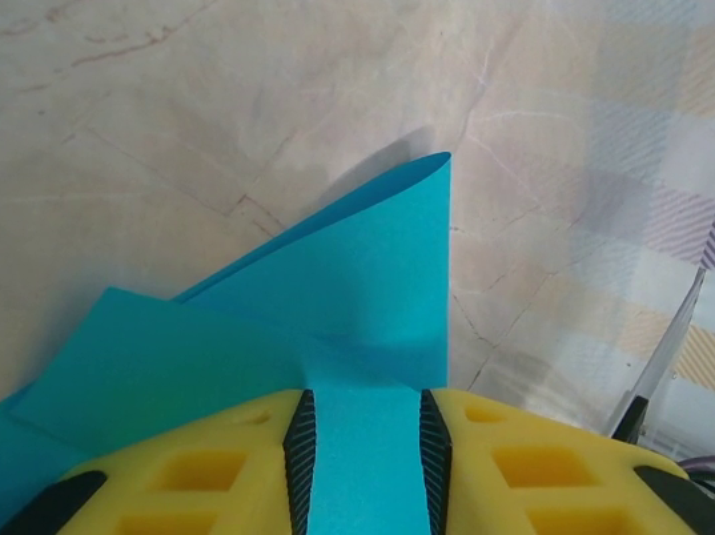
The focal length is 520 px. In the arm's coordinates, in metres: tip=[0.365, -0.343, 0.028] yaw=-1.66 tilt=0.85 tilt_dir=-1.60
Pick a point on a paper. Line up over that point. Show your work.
Paper: at (369, 256)
Going straight down, the gripper lands at: (337, 396)
Offset right in the picture ≈ 0.008 m
Offset up in the picture ≈ 0.027 m
Picture right, in the arm's axes = (cos(yaw), sin(yaw)) = (cos(-1.66), sin(-1.66)) = (-0.089, -0.996)
Picture up, in the arm's axes = (-sin(yaw), cos(yaw)) = (0.996, -0.089)
Move = offset right × picture right + offset up × picture up = 0.008 × (-0.089, -0.996) + 0.027 × (0.996, -0.089) = (0.026, -0.010) m
Goal = tip + move = (0.365, -0.343) + (0.026, -0.010) = (0.391, -0.353) m
Distance to move = √(0.026² + (-0.010)²) = 0.028 m
Already lined up (within 0.02 m)? 0.028 ≥ 0.02, so no
